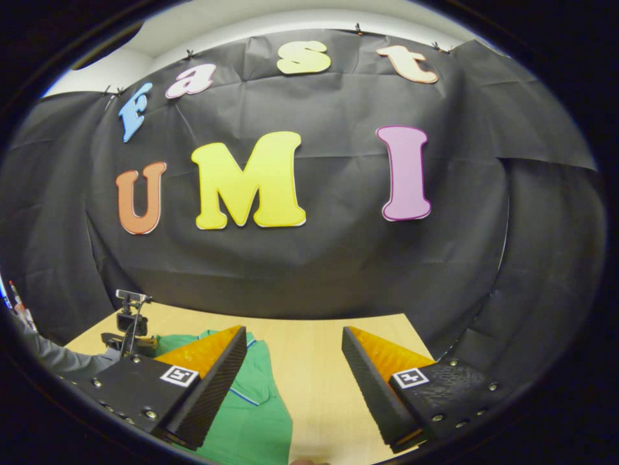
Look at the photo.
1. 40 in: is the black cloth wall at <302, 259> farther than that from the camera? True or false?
false
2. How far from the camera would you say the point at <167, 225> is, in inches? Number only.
24.5
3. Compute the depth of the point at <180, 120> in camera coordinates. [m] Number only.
0.577
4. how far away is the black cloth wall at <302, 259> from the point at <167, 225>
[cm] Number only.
50.3
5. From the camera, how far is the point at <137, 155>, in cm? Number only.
59.6
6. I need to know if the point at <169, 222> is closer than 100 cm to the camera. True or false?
true
